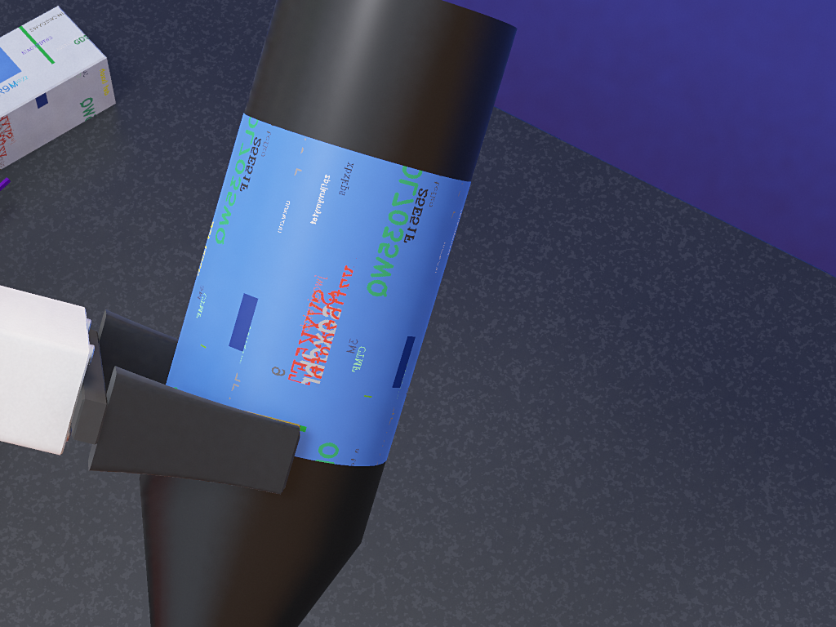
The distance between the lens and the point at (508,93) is 112.9 centimetres.
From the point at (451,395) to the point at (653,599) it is 13.3 centimetres.
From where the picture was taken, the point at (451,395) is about 82.7 centimetres away.
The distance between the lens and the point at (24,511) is 79.1 centimetres.
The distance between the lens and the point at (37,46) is 89.0 centimetres.
